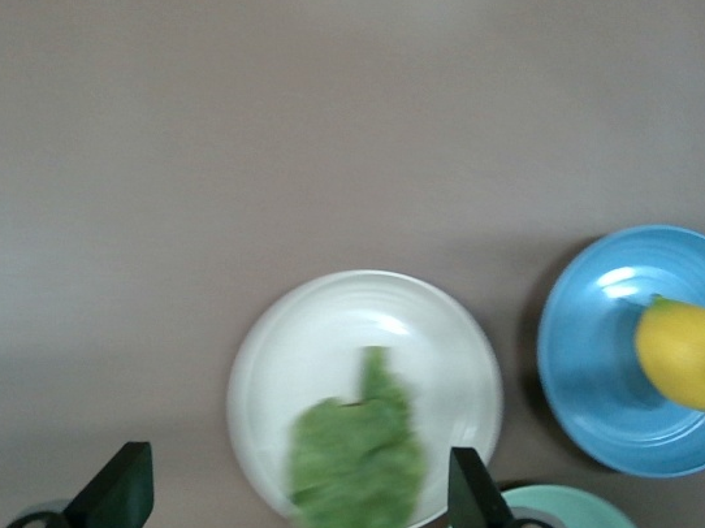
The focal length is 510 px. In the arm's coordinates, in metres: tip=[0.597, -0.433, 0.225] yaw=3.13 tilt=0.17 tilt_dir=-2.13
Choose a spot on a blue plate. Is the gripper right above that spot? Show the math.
Blue plate: pixel (602, 398)
Spot straight below the gripper: (294, 379)
Offset right in the picture ≈ 0.245 m
Offset up in the picture ≈ -0.022 m
Picture right, in the arm's axes = (cos(yaw), sin(yaw)) = (cos(3.13), sin(3.13)) = (-1.000, 0.012)
Picture up, in the arm's axes = (-sin(yaw), cos(yaw)) = (-0.012, -1.000)
Move = offset right × picture right + offset up × picture up = 0.245 × (-1.000, 0.012) + (-0.022) × (-0.012, -1.000) = (-0.245, 0.025) m
Target = tip + move = (0.597, -0.433) + (-0.245, 0.025) = (0.352, -0.408) m
Distance to move = √((-0.245)² + 0.025²) = 0.246 m
Lined up (within 0.02 m)? 0.246 ≥ 0.02, so no
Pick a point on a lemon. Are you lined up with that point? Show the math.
Lemon: pixel (691, 355)
Spot straight below the gripper: (294, 379)
Offset right in the picture ≈ 0.266 m
Offset up in the picture ≈ 0.017 m
Picture right, in the arm's axes = (cos(yaw), sin(yaw)) = (cos(3.13), sin(3.13)) = (-1.000, 0.012)
Picture up, in the arm's axes = (-sin(yaw), cos(yaw)) = (-0.012, -1.000)
Move = offset right × picture right + offset up × picture up = 0.266 × (-1.000, 0.012) + 0.017 × (-0.012, -1.000) = (-0.266, -0.014) m
Target = tip + move = (0.597, -0.433) + (-0.266, -0.014) = (0.331, -0.447) m
Distance to move = √((-0.266)² + (-0.014)²) = 0.266 m
Lined up (within 0.02 m)? 0.266 ≥ 0.02, so no
